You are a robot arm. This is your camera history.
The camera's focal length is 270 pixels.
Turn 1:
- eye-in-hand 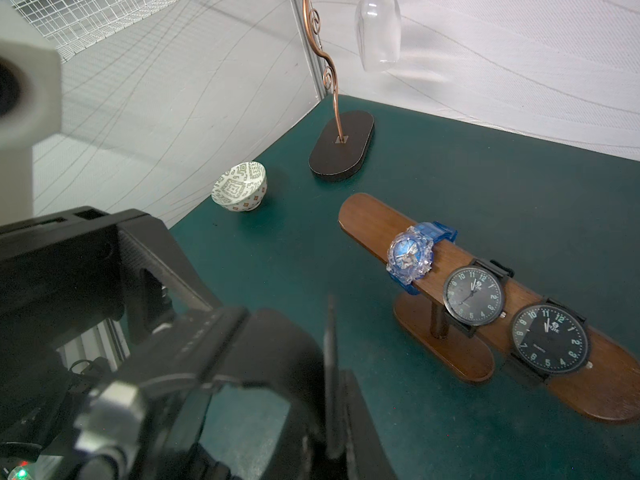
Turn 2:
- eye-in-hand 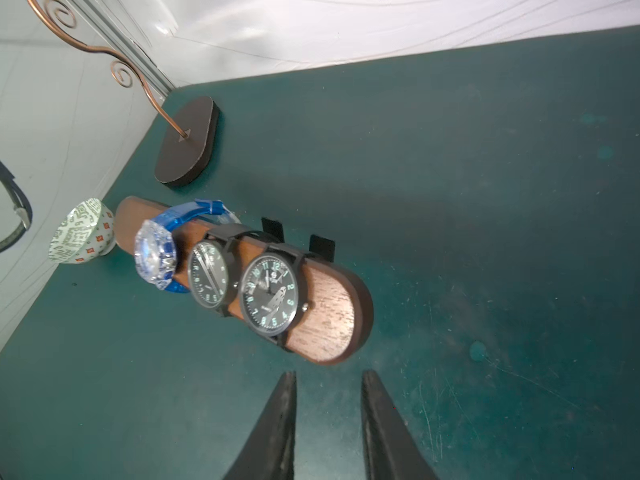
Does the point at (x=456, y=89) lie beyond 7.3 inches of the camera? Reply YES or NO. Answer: YES.
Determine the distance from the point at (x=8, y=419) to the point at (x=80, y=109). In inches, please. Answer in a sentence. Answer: Between the point at (x=8, y=419) and the point at (x=80, y=109), the distance is 21.1 inches.
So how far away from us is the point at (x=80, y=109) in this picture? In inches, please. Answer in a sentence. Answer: From the viewpoint of this photo, the point at (x=80, y=109) is 22.5 inches away.
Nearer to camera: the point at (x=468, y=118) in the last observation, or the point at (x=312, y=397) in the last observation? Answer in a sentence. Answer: Of the point at (x=468, y=118) in the last observation and the point at (x=312, y=397) in the last observation, the camera is closer to the point at (x=312, y=397) in the last observation.
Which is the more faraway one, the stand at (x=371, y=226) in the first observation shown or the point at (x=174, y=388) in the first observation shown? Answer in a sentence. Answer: Comparing the point at (x=174, y=388) in the first observation shown and the stand at (x=371, y=226) in the first observation shown, the more distant object is the stand at (x=371, y=226) in the first observation shown.
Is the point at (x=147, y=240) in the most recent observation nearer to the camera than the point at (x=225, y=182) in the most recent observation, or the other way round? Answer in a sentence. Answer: Of the point at (x=225, y=182) in the most recent observation and the point at (x=147, y=240) in the most recent observation, the camera is closer to the point at (x=147, y=240) in the most recent observation.
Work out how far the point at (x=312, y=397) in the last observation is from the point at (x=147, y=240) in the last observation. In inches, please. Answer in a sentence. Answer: The Euclidean distance from the point at (x=312, y=397) in the last observation to the point at (x=147, y=240) in the last observation measures 7.9 inches.
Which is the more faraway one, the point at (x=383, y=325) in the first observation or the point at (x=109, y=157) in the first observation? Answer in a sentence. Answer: Of the point at (x=383, y=325) in the first observation and the point at (x=109, y=157) in the first observation, the camera is farther from the point at (x=109, y=157) in the first observation.
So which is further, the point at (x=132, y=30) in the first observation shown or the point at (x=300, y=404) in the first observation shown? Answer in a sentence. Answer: Between the point at (x=132, y=30) in the first observation shown and the point at (x=300, y=404) in the first observation shown, the more distant from the lens is the point at (x=132, y=30) in the first observation shown.
